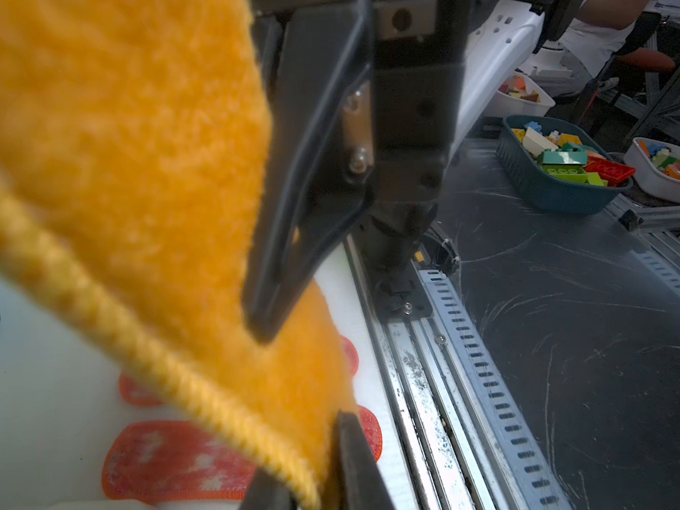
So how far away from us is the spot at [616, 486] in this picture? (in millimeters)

308

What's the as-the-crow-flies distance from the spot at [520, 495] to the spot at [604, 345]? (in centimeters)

22.8

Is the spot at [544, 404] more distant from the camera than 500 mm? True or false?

False.

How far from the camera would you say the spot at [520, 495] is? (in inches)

11.4

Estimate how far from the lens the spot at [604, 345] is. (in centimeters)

41.2

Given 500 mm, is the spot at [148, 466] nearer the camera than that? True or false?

True.

